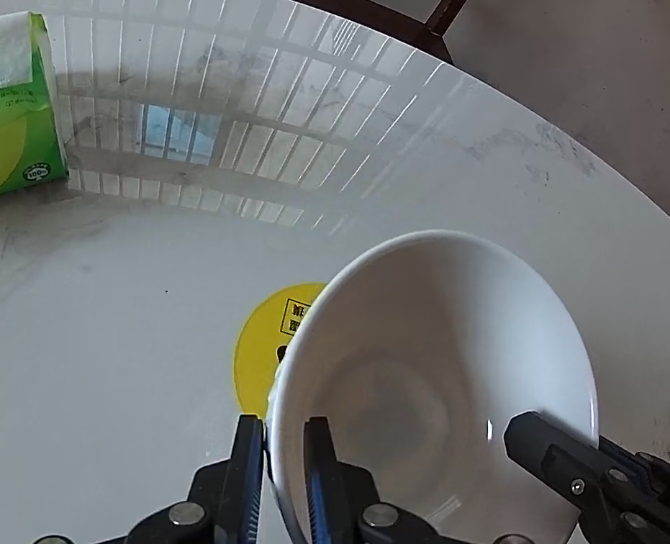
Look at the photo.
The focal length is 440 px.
est. distance the surface at (37, 267) to the surface at (207, 504) = 17.0 cm
the surface at (96, 415) depth estimate = 17.0 cm
the surface at (508, 343) depth (from camera) = 15.7 cm
more remote of the surface at (506, 511) and the surface at (250, 343) = the surface at (250, 343)
sensor-to-surface at (207, 504) distance = 7.5 cm
the surface at (489, 415) depth from viewpoint = 16.4 cm
